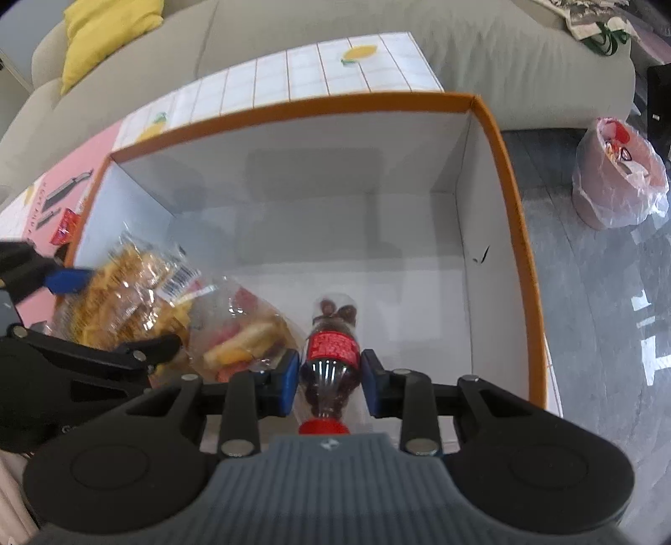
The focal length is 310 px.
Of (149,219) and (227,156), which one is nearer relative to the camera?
(227,156)

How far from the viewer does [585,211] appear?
55.9cm

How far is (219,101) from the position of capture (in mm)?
370

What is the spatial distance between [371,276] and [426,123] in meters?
0.124

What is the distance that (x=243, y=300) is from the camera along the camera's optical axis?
197 mm

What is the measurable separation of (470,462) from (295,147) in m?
0.217

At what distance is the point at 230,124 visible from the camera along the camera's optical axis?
18.9 centimetres

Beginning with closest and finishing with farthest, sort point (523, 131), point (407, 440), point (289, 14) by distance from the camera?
point (407, 440), point (289, 14), point (523, 131)

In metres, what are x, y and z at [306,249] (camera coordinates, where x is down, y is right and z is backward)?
(-0.029, -0.021, -0.267)

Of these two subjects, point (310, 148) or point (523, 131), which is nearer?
point (310, 148)

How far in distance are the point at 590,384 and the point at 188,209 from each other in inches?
32.91

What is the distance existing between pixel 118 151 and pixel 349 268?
0.221 m

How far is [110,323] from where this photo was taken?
15.4cm

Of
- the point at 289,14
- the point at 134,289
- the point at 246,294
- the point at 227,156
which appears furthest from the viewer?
the point at 289,14

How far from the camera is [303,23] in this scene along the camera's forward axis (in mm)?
413

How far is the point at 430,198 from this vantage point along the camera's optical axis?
0.845 ft

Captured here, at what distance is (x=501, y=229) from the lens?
15.1 centimetres

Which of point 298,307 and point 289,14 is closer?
point 298,307

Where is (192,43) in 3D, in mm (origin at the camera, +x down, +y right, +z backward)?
(-531, -308, -493)

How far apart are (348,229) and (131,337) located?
18.8 centimetres

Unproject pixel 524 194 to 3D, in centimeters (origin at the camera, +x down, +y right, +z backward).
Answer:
(-22.5, 49.2, -67.1)

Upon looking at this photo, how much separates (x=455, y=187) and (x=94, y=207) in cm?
30.2

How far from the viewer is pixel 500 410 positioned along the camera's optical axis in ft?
0.235
